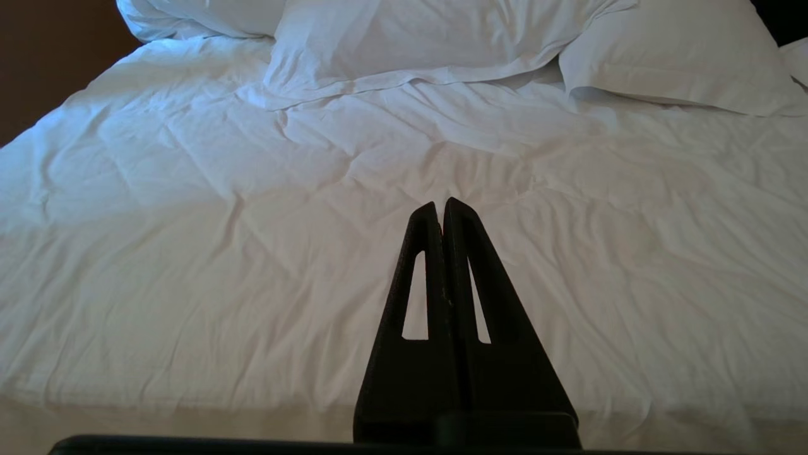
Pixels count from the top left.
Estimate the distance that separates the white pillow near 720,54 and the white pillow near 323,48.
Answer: About 75.6 cm apart.
